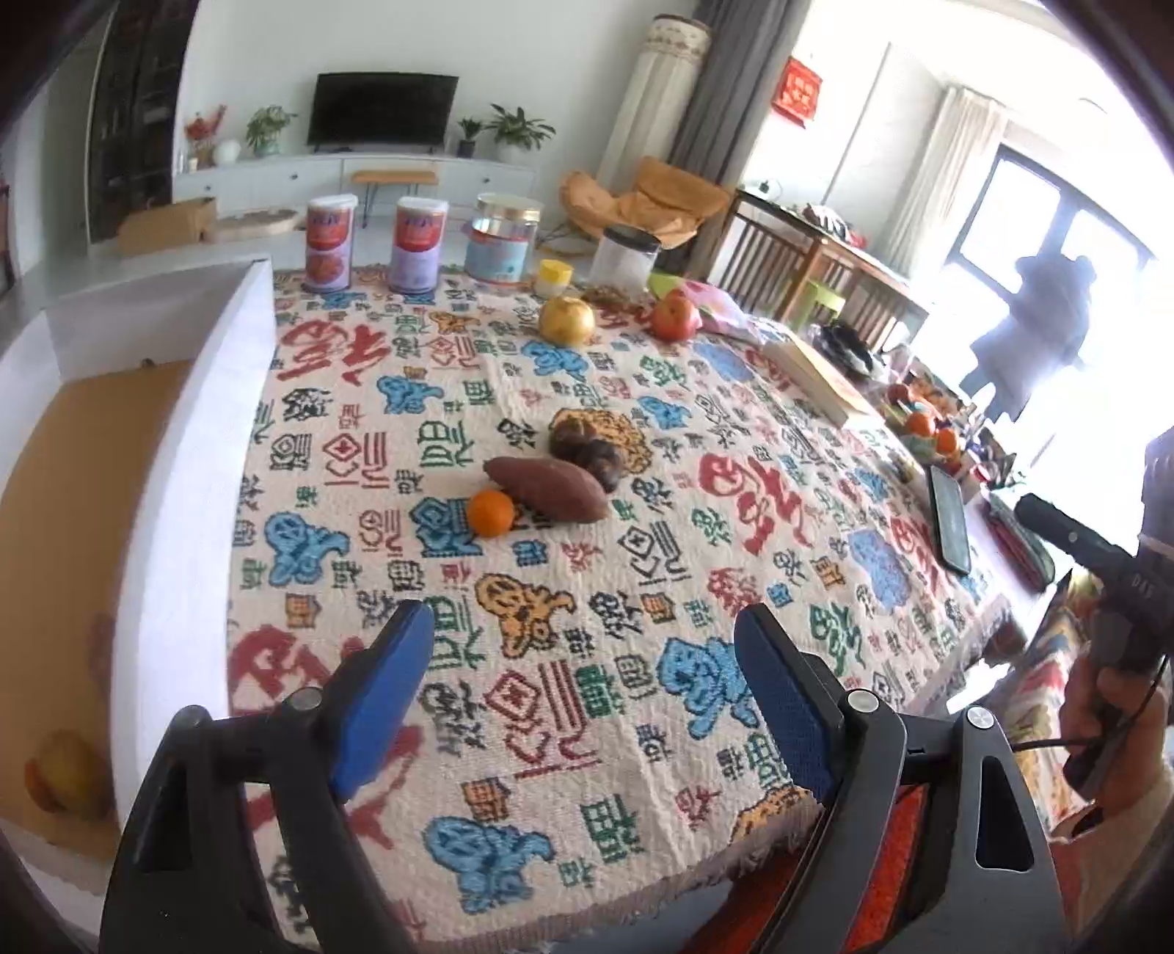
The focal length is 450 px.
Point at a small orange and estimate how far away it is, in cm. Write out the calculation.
Pixel: (491, 508)
Edges: (490, 489), (490, 537)
Size in the image = 537 - 489 = 48 px
Real size ≈ 3.2 cm
Distance from the camera = focal length × real size / size in the image = 450 × 3.2 / 48 = 30.0 cm
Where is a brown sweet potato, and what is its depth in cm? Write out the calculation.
Pixel: (556, 488)
Edges: (502, 486), (604, 493)
Size in the image = √((604 - 502)² + (493 - 486)²) = 102 px
Real size ≈ 7.1 cm
Distance from the camera = focal length × real size / size in the image = 450 × 7.1 / 102 = 31.3 cm
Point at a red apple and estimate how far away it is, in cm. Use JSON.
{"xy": [674, 316], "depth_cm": 56.2}
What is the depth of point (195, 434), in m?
0.175
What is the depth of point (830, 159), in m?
2.020
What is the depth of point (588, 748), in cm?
21.7
